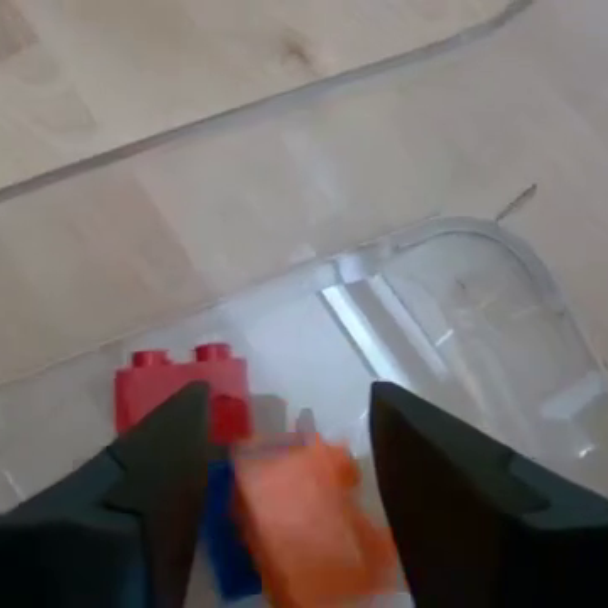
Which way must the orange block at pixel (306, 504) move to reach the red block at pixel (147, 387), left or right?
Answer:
Left.
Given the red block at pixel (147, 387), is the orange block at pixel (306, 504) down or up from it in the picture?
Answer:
Down.
